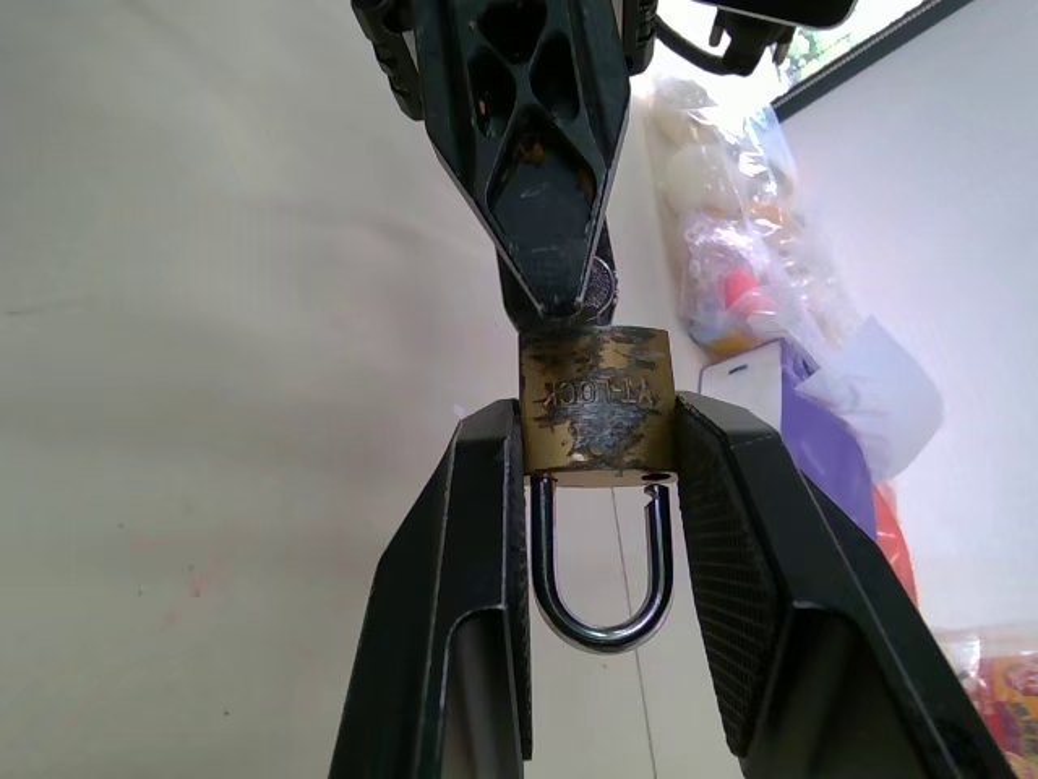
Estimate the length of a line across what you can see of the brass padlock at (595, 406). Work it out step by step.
Real size ≈ 2.3 cm
Edge pixels: (521, 406), (673, 406)
Size in pixels = 673 - 521 = 152 px
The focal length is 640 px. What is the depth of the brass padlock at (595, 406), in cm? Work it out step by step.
Distance = focal length × real size / size in pixels = 640 × 2.3 / 152 = 9.7 cm
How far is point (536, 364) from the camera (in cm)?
9.9
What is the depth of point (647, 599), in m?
0.097
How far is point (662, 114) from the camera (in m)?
0.529
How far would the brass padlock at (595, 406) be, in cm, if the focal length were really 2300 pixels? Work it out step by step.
Distance = focal length × real size / size in pixels = 2300 × 2.3 / 152 = 34.8 cm
